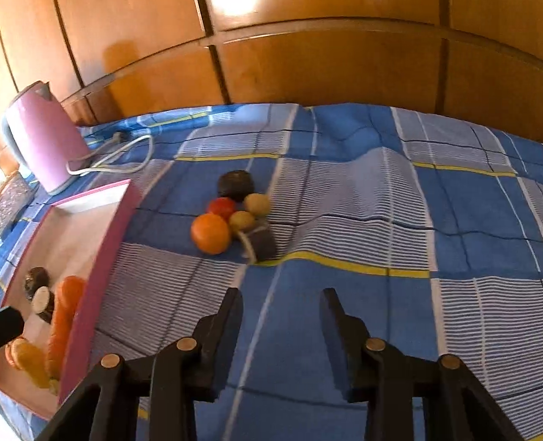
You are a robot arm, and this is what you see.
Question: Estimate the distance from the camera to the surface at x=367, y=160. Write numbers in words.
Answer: twenty-eight centimetres

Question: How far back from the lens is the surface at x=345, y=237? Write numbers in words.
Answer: twenty-two centimetres

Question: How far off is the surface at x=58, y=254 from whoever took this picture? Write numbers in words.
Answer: twenty-seven centimetres

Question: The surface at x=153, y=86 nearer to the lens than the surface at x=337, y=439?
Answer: no

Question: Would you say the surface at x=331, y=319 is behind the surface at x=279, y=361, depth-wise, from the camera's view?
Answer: no

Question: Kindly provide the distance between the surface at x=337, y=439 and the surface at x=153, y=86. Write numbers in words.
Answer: sixty centimetres

